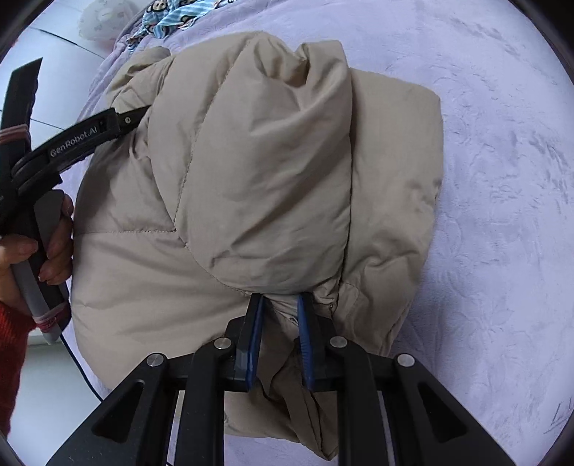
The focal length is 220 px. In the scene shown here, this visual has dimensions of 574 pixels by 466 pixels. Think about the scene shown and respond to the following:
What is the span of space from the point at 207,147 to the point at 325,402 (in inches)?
5.66

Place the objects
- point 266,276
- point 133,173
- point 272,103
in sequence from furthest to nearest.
1. point 133,173
2. point 266,276
3. point 272,103

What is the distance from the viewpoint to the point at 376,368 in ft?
0.21

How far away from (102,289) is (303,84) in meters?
0.18

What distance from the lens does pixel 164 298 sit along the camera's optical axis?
0.388 feet

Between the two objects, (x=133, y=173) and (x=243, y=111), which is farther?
(x=133, y=173)

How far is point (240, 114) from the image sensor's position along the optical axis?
0.08m

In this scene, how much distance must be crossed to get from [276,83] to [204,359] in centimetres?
11.2

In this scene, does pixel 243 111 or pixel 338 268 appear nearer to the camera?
pixel 243 111

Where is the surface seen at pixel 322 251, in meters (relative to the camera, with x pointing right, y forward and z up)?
(0.016, 0.102, -0.009)

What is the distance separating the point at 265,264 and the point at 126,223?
11.0 centimetres

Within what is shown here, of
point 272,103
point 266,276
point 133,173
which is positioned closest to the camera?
point 272,103

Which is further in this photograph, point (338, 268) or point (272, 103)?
point (338, 268)

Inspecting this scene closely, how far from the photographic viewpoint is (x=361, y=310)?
0.10m

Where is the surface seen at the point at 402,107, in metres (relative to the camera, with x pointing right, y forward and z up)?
(0.060, 0.091, 0.065)

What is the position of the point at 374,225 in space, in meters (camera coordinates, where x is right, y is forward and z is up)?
(0.040, 0.097, 0.004)

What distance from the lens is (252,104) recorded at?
81mm

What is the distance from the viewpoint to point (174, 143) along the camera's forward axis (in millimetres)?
107

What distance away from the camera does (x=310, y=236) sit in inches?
3.91

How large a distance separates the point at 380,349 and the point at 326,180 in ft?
0.29

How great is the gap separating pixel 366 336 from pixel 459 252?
7.2 cm

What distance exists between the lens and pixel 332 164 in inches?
3.78

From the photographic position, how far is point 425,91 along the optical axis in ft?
0.29
